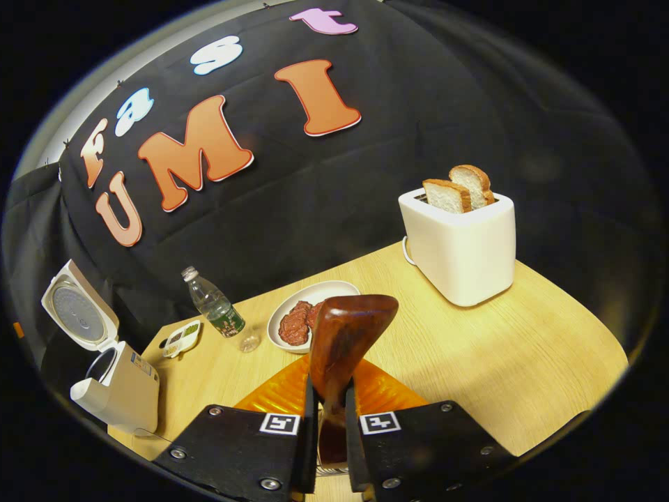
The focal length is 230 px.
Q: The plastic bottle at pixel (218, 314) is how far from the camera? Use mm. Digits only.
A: 361
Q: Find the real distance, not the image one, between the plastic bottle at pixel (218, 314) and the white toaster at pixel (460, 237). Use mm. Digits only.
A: 416
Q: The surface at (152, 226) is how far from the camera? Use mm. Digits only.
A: 600
